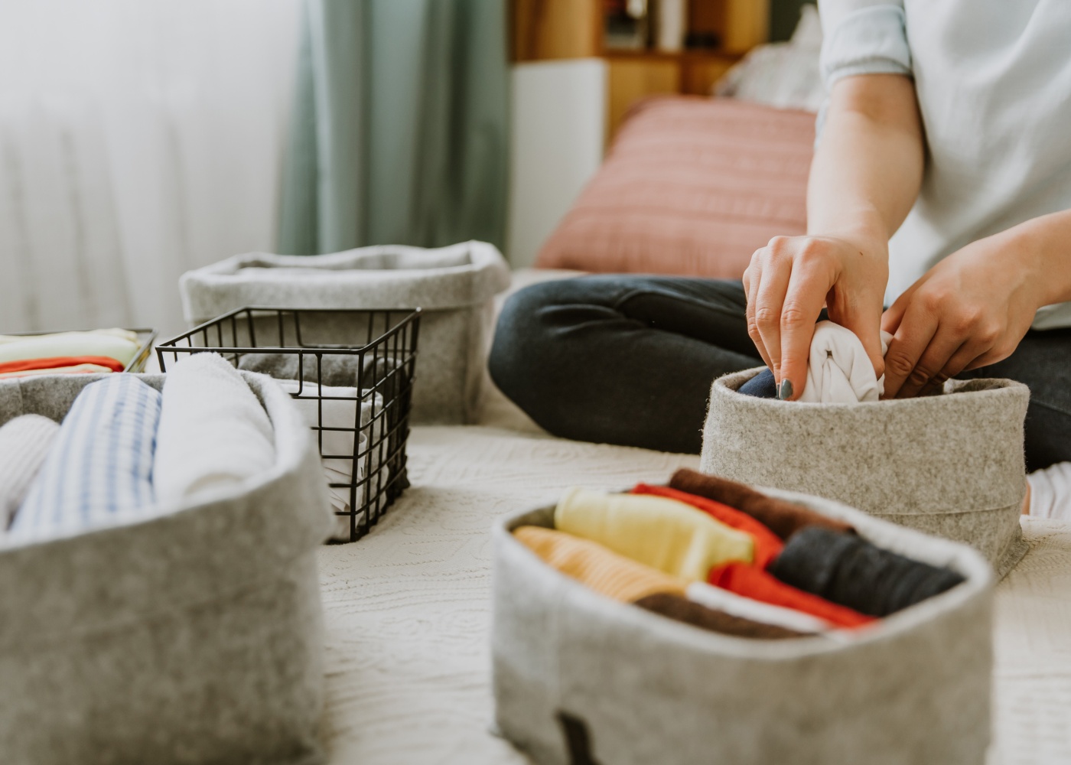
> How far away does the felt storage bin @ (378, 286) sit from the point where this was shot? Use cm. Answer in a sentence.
The felt storage bin @ (378, 286) sits 114.8 centimetres from the camera.
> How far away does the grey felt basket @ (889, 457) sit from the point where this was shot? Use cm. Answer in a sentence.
The grey felt basket @ (889, 457) sits 77.7 centimetres from the camera.
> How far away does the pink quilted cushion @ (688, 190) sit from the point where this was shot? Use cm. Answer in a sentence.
The pink quilted cushion @ (688, 190) sits 155.1 centimetres from the camera.
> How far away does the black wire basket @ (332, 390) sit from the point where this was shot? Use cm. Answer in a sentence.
The black wire basket @ (332, 390) sits 93.6 centimetres from the camera.
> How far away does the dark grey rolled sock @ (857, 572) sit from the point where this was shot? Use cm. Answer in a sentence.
The dark grey rolled sock @ (857, 572) sits 63.0 centimetres from the camera.
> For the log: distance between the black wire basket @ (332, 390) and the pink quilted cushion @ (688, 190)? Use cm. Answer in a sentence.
In the real scene, the black wire basket @ (332, 390) and the pink quilted cushion @ (688, 190) are separated by 72.4 centimetres, point to point.
